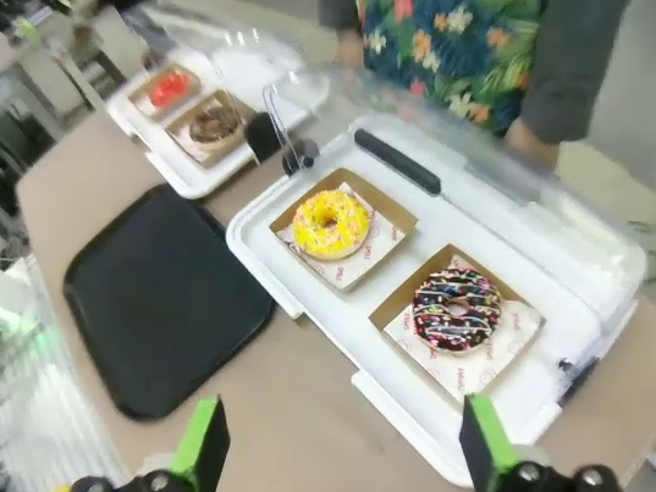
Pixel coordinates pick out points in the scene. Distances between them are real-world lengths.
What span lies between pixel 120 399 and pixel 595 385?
554mm

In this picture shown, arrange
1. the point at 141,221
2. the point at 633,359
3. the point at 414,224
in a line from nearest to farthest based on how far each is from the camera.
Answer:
1. the point at 633,359
2. the point at 414,224
3. the point at 141,221

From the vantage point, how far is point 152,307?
22.96 inches

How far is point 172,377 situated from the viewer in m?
0.514

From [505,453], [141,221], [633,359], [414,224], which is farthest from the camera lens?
[141,221]

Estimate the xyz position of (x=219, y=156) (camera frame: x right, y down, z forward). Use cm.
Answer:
(-17.0, -14.2, 67.9)

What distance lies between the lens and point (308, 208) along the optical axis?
525 millimetres

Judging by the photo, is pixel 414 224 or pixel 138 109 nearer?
pixel 414 224

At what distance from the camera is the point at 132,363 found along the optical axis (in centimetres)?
54.2

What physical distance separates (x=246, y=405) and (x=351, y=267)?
203 millimetres

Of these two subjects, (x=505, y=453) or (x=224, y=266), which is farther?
(x=224, y=266)

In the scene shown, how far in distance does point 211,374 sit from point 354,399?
0.589 feet

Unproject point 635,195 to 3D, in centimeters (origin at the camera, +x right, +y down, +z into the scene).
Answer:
(107.7, -19.2, 129.8)

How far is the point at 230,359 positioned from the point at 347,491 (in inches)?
8.32

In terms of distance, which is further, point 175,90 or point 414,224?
point 175,90

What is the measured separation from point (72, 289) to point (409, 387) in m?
0.547

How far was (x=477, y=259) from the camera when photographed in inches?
18.61

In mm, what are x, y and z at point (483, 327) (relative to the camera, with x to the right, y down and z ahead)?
(149, 77, 406)

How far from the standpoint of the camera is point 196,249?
2.014ft

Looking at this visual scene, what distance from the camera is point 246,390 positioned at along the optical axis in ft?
1.641

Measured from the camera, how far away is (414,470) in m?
0.398

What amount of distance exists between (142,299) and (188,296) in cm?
8.0

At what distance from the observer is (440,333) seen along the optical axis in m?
0.418
